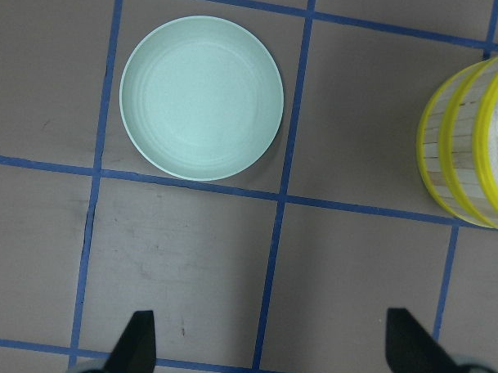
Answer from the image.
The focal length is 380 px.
The gap between the jaw tips and the pale green plate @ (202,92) is about 0.370 metres.
